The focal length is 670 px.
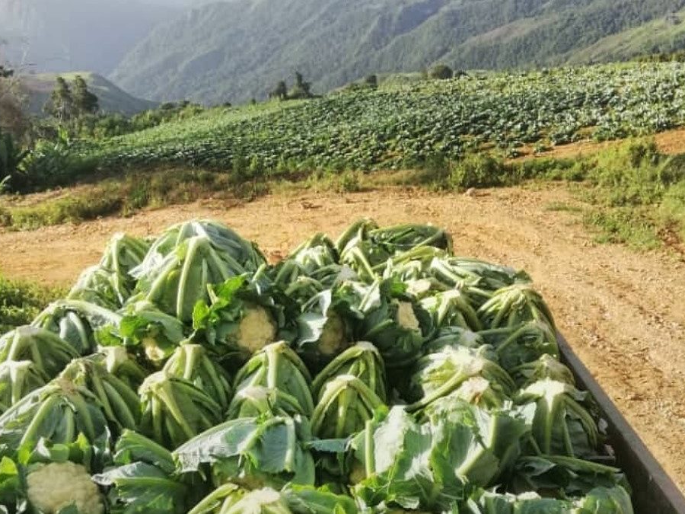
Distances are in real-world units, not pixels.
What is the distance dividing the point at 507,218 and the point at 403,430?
9105mm

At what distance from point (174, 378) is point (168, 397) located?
0.07m

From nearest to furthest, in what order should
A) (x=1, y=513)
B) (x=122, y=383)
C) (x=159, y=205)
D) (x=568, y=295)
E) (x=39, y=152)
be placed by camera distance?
(x=1, y=513), (x=122, y=383), (x=568, y=295), (x=159, y=205), (x=39, y=152)

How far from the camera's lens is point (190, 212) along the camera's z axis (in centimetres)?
1269

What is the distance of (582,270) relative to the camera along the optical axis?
28.5ft

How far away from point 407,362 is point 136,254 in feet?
5.11

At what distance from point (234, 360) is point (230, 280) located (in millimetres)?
343

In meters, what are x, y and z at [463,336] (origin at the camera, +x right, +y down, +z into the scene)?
(0.51, 0.34, 2.83)

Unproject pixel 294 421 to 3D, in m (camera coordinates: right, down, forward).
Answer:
(-0.16, 0.54, 2.21)

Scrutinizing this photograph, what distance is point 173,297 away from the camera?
286 cm

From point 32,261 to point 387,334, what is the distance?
8.52 m

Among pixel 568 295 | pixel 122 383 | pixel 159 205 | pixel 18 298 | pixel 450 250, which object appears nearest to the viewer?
pixel 122 383

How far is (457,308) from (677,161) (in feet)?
36.4

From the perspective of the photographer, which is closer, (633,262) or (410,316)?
(410,316)

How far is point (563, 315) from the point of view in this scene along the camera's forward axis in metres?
7.60

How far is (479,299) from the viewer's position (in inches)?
133

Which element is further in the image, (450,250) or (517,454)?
(450,250)

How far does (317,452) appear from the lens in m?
2.21

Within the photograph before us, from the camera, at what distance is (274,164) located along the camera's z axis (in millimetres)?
18700

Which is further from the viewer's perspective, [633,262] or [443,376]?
[633,262]

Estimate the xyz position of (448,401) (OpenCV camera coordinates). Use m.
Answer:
(0.35, 0.47, 2.20)

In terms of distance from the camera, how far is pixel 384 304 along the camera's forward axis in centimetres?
284

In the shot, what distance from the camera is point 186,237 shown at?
313 centimetres
